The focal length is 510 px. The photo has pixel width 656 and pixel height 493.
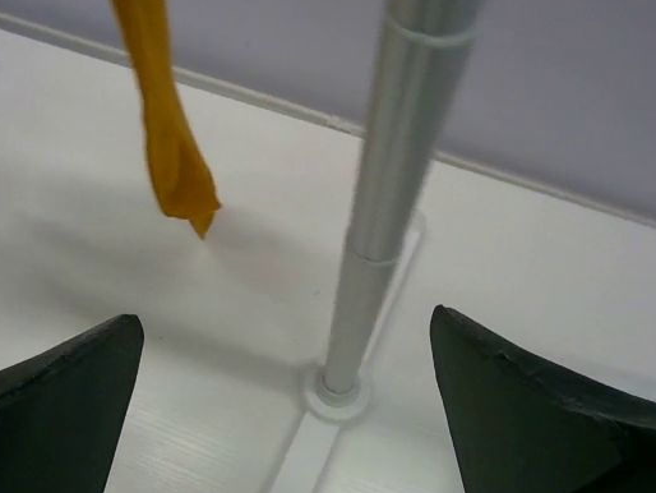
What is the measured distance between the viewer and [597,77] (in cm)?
44.2

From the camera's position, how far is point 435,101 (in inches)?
4.85

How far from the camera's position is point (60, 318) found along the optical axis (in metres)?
0.421

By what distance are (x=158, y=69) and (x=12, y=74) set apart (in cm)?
41.3

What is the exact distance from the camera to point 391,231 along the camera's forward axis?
6.95 inches

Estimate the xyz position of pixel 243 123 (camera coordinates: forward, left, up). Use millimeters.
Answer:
(550, 93, 134)

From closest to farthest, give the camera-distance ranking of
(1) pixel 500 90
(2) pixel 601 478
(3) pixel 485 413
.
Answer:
1. (2) pixel 601 478
2. (3) pixel 485 413
3. (1) pixel 500 90

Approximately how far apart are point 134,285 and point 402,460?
272mm

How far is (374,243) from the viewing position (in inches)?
7.31

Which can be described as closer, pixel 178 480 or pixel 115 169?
pixel 178 480

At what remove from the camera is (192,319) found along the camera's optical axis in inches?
17.12

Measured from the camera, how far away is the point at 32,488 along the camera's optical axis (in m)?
0.087

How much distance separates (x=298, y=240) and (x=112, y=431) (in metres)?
0.366

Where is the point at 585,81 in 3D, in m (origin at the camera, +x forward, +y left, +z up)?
(0.449, -0.223, 0.143)

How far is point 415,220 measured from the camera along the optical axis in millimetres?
510

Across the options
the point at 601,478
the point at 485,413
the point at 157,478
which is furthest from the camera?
the point at 157,478

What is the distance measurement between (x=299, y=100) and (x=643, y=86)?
1.083 ft

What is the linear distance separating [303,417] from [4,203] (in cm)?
34.8

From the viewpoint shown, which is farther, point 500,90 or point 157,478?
point 500,90

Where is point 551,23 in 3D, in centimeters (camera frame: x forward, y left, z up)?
(41.8, -18.1, 18.0)

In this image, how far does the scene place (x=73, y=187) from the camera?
485mm

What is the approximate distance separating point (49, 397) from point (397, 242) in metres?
0.125

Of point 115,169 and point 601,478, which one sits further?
point 115,169
